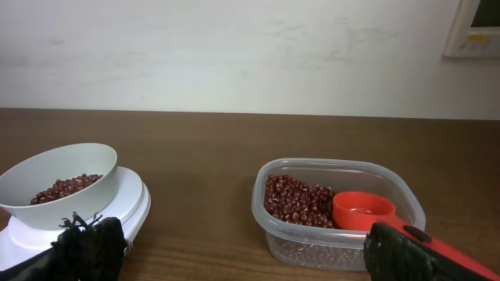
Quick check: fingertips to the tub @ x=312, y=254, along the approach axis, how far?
Roughly 0.108 m
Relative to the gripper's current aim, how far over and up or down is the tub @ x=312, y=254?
Right 0.063 m, down 0.134 m
